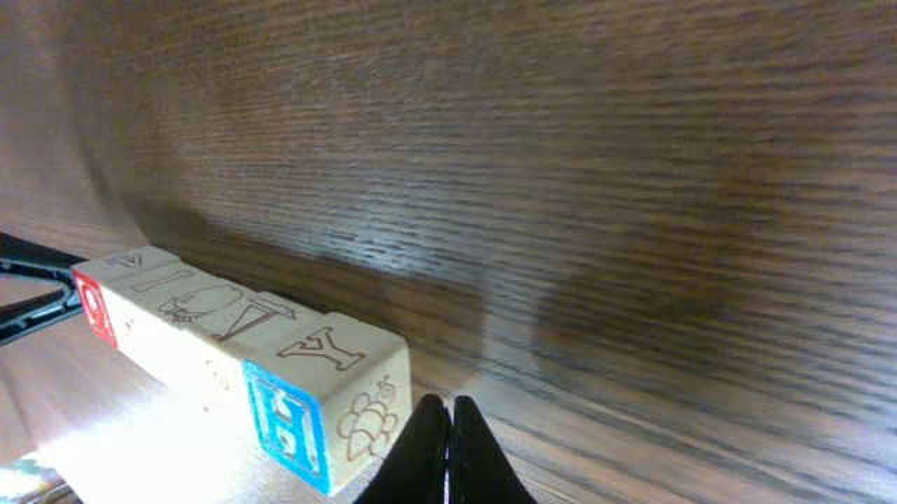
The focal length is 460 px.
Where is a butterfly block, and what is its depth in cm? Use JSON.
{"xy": [328, 377], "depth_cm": 10.7}
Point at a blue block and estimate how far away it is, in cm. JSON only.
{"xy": [288, 417], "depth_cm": 10.9}
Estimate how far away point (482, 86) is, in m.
0.088
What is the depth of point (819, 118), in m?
0.061
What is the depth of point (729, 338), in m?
0.076
